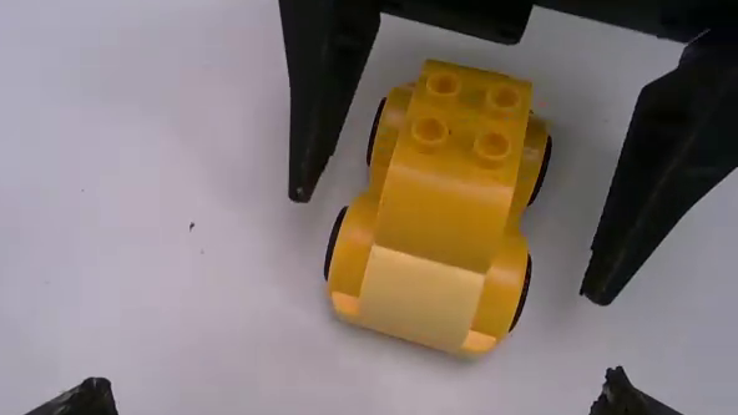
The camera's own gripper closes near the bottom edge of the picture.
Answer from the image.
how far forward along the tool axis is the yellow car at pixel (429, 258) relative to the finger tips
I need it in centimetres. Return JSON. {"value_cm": 4.6}
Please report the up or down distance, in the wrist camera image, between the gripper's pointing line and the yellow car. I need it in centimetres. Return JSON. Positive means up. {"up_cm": 0.7}
